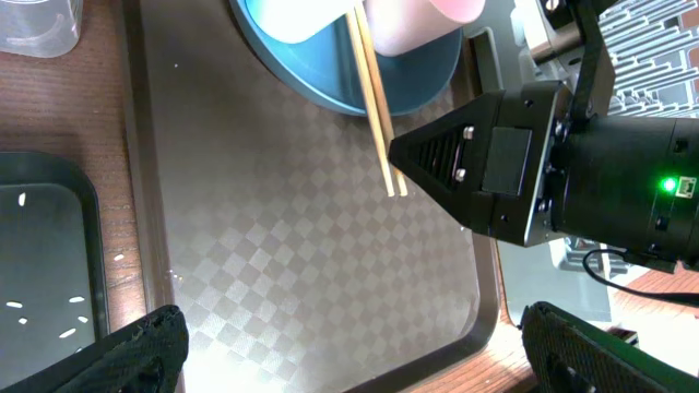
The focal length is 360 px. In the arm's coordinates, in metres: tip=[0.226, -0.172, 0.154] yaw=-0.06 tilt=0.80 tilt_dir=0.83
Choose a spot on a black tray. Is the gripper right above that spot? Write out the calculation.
Black tray: at (51, 263)
Spot straight below the gripper: (216, 275)
Offset right in the picture ~ -0.085 m
Offset up in the picture ~ 0.009 m
Picture right, in the arm's axes = (cos(yaw), sin(yaw)) = (cos(-0.06), sin(-0.06)) = (0.998, -0.060)
Picture up, in the arm's axes = (-sin(yaw), cos(yaw)) = (0.060, 0.998)
Move = offset right * picture right + offset up * picture up = -0.085 * (0.998, -0.060) + 0.009 * (0.060, 0.998) = (-0.084, 0.014) m
Target = tip + move = (0.226, -0.172) + (-0.084, 0.014) = (0.142, -0.158) m
Distance to move = sqrt((-0.084)**2 + 0.014**2) = 0.085 m
Lined up (within 0.02 m)? 0.085 >= 0.02, so no
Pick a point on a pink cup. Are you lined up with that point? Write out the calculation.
Pink cup: at (409, 22)
Spot straight below the gripper: (216, 275)
Offset right in the picture ~ 0.109 m
Offset up in the picture ~ 0.181 m
Picture right, in the arm's axes = (cos(yaw), sin(yaw)) = (cos(-0.06), sin(-0.06)) = (0.998, -0.060)
Picture up, in the arm's axes = (-sin(yaw), cos(yaw)) = (0.060, 0.998)
Move = offset right * picture right + offset up * picture up = 0.109 * (0.998, -0.060) + 0.181 * (0.060, 0.998) = (0.120, 0.174) m
Target = tip + move = (0.226, -0.172) + (0.120, 0.174) = (0.346, 0.002) m
Distance to move = sqrt(0.120**2 + 0.174**2) = 0.211 m
Lined up (within 0.02 m)? 0.211 >= 0.02, so no
